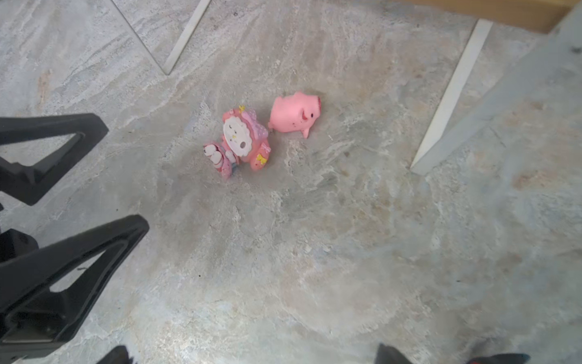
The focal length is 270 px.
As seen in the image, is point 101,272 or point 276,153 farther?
point 276,153

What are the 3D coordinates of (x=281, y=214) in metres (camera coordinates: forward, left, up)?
(0.255, 0.011, -0.029)

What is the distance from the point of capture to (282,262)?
0.24m

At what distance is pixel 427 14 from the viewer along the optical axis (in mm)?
295

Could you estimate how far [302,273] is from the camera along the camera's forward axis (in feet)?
0.78

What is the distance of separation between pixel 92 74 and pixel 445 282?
0.43 m

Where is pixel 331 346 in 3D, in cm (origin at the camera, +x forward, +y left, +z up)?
(22.1, -3.2, -12.7)

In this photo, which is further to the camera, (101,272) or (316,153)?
(316,153)

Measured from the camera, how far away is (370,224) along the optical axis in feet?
0.81

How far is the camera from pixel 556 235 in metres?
0.23

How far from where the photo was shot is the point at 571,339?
0.694 ft

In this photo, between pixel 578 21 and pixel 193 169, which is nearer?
pixel 578 21

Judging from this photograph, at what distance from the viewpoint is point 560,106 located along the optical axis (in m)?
0.26

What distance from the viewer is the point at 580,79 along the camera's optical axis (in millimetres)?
262

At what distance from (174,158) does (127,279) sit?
125mm

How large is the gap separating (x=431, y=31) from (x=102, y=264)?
1.075ft

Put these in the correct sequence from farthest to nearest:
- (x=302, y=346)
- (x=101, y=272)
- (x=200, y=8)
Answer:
(x=200, y=8)
(x=302, y=346)
(x=101, y=272)

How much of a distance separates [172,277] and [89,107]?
227mm

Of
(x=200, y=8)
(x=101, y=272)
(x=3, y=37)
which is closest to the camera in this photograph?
(x=101, y=272)

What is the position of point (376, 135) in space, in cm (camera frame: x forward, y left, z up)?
(26.7, -7.6, 3.9)

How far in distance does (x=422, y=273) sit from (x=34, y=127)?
27.9 centimetres

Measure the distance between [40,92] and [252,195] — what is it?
322mm

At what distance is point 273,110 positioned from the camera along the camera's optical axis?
262 millimetres
